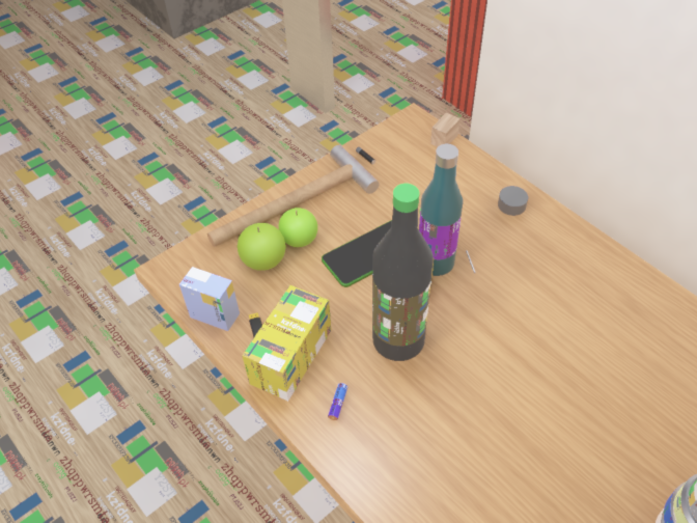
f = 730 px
Query: The hammer at x=300, y=195 — depth, in millimeters?
Result: approx. 1218 mm
Query: The cylinder at x=512, y=200 — depth, in millimeters?
Result: approx. 1199 mm
Query: The battery at x=337, y=402 — depth, in millimeters?
Result: approx. 985 mm
Query: The box at x=287, y=342 — depth, in millimeters?
Result: approx. 974 mm
Query: The spot at pixel x=289, y=124 — depth, in millimeters?
Result: approx. 2512 mm
Query: The spot at pixel x=392, y=328 — depth, in millimeters?
Result: approx. 978 mm
Query: Give me the depth of the spot at pixel x=450, y=246. Use millimeters.
Result: approx. 1086 mm
